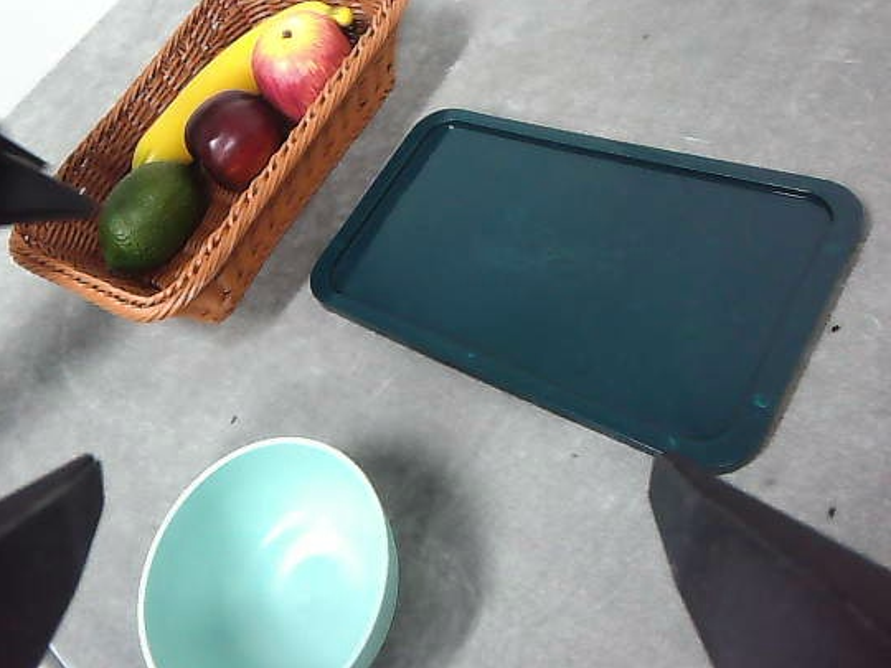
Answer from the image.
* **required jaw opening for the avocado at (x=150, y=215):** 3 inches
